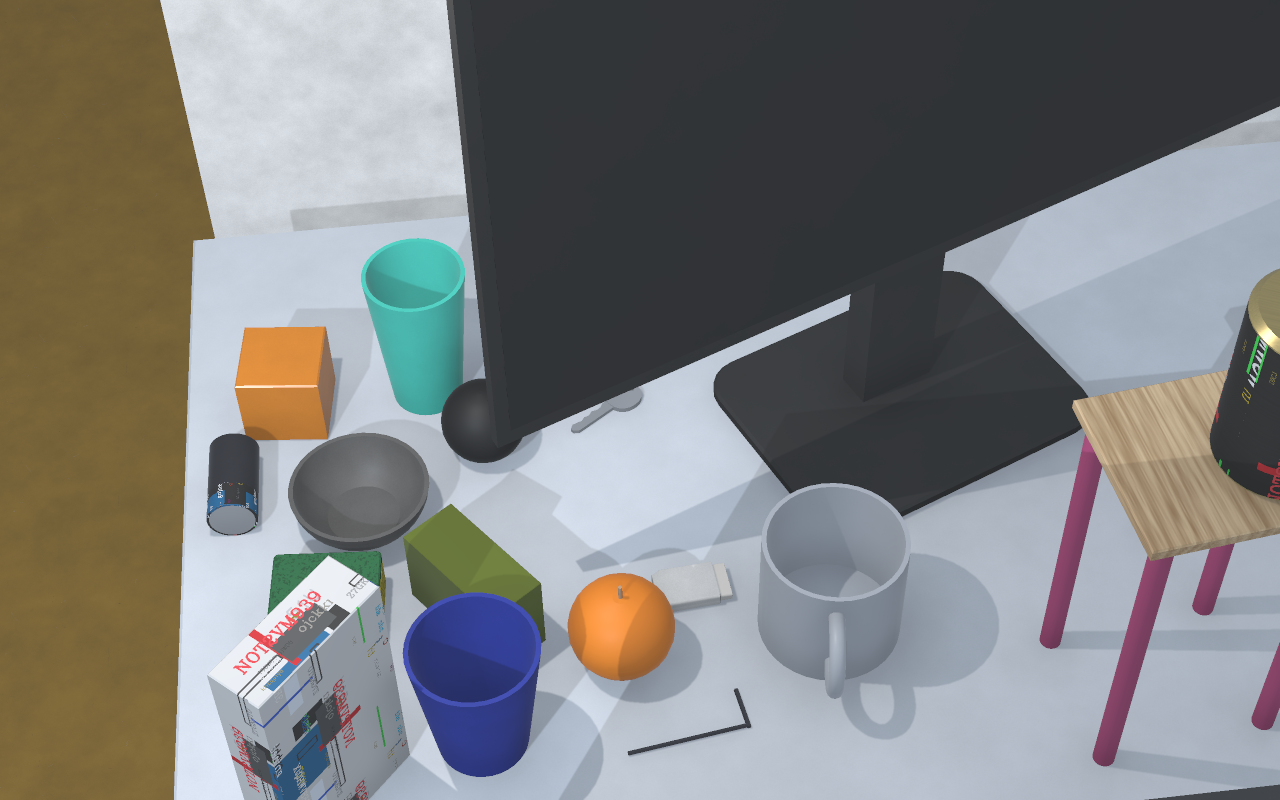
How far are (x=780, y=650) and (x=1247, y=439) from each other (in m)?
0.338

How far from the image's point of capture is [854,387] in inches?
56.12

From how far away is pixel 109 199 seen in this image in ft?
9.607

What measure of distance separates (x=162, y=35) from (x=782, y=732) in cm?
220.8

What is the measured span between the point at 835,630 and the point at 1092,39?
391 millimetres

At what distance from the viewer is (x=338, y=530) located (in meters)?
1.363

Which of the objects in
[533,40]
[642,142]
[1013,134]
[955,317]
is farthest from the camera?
[955,317]

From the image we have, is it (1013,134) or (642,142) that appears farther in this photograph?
(1013,134)

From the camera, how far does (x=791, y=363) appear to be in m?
1.447

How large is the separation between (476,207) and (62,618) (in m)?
1.527

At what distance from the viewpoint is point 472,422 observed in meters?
1.364

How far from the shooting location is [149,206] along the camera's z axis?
9.571 ft

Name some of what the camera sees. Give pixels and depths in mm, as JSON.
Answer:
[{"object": "cup", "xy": [475, 668], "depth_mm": 1256}, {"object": "box", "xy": [314, 694], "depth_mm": 1118}]

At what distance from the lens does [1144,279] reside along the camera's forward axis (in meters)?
1.511

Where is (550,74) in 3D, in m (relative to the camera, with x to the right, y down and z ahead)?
(-0.045, -0.164, 1.051)

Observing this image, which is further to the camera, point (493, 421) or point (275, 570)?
point (275, 570)

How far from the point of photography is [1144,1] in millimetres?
1267

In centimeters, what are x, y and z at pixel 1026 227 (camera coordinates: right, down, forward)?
(28.7, -12.8, 154.8)
